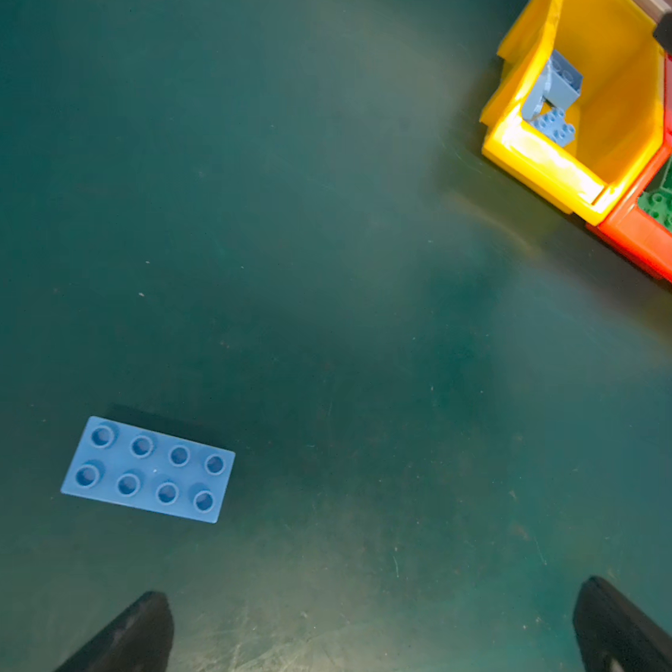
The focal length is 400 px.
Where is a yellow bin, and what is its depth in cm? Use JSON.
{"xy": [585, 21], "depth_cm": 36.2}
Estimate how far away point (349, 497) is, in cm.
23.0
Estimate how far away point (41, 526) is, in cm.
17.4
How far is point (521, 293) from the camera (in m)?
0.322
